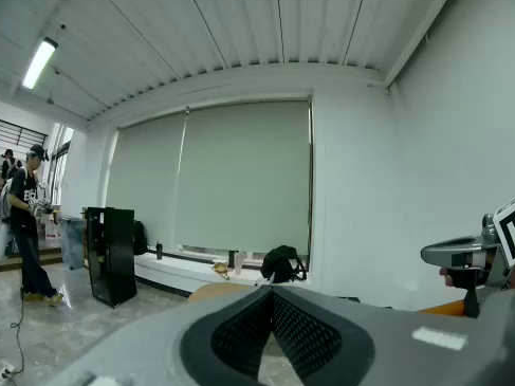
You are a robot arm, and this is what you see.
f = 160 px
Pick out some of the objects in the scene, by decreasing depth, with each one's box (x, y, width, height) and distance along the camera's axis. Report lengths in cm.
green roller blind: [106, 114, 79, 136]; 208.7 cm
black backpack: [133, 221, 15, 34]; 194.7 cm
green roller blind: [176, 100, 134, 154]; 187.1 cm
black backpack: [260, 245, 47, 38]; 150.3 cm

